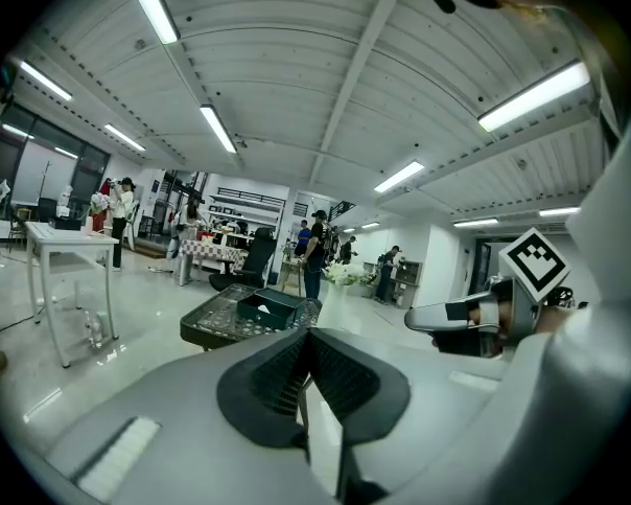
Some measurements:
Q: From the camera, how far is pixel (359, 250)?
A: About 18.1 feet
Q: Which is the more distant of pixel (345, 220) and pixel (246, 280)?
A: Pixel (345, 220)
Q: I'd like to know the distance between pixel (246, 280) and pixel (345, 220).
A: About 14.8 feet
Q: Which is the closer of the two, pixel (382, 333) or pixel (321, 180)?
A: Pixel (382, 333)
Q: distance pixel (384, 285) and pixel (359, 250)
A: About 5.3 feet
